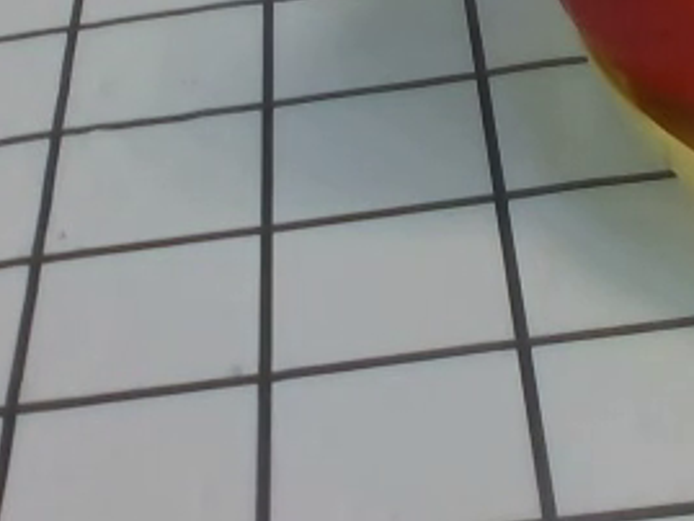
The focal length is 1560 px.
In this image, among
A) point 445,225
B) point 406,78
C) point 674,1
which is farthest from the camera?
point 406,78

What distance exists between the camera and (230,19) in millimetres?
375

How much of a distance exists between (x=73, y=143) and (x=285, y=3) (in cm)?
6.4

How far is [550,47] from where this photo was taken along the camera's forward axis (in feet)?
1.141

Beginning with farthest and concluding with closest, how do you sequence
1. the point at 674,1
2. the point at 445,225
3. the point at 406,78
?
the point at 406,78
the point at 445,225
the point at 674,1

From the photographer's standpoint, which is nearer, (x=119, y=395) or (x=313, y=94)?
(x=119, y=395)

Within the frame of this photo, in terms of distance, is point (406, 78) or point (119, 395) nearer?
point (119, 395)

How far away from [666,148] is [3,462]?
0.136m

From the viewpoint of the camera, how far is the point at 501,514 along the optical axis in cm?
26.2

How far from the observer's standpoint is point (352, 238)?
1.031 feet

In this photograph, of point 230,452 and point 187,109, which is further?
point 187,109

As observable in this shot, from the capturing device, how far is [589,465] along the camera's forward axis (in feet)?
0.873

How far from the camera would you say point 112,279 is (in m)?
0.317

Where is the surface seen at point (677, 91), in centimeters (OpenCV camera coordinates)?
(6.3, -3.2, 29.6)

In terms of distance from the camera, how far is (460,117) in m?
0.336

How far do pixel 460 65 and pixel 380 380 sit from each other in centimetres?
9.2

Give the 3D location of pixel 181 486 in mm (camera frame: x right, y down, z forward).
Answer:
(-29, 40, 277)

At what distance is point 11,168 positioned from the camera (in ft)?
1.140

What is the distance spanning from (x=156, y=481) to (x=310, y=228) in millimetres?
66

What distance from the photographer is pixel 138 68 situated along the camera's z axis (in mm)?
367

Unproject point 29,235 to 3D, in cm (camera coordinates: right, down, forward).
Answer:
(-6.7, -0.5, 33.0)

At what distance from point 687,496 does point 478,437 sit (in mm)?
37

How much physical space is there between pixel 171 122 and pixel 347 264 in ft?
0.212
